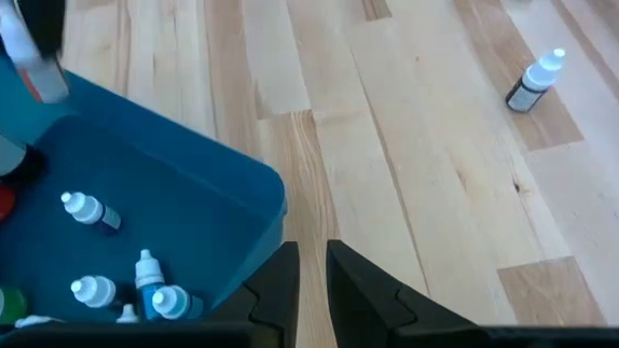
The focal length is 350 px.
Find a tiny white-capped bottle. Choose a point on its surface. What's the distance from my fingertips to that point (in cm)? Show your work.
Where the fingertips would meet: pixel (315, 258), depth ≈ 11.0 cm
Tiny white-capped bottle: pixel (90, 211), depth ≈ 22.4 cm
Ahead = object depth - fingertip depth = 22.4 - 11.0 = 11.4 cm
Right of the fingertips ≈ -13.4 cm
Down from the fingertips ≈ -1.0 cm
Distance = sqrt(ahead^2 + right^2 + down^2) = sqrt(11.4^2 + (-13.4)^2 + (-1.0)^2) = 17.6 cm
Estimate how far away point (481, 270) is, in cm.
21.3
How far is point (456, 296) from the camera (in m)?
0.210
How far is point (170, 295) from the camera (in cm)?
19.0
